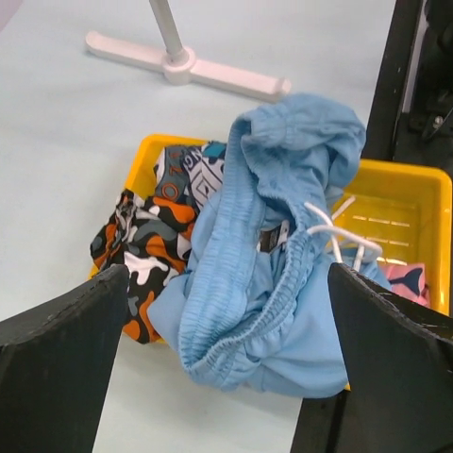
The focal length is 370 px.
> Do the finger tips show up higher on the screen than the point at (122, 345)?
yes
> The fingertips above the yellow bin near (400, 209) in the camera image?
no
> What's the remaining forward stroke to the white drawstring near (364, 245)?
about 14 centimeters
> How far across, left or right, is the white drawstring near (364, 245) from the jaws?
right by 13 centimeters
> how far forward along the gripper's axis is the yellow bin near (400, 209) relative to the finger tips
about 23 centimeters
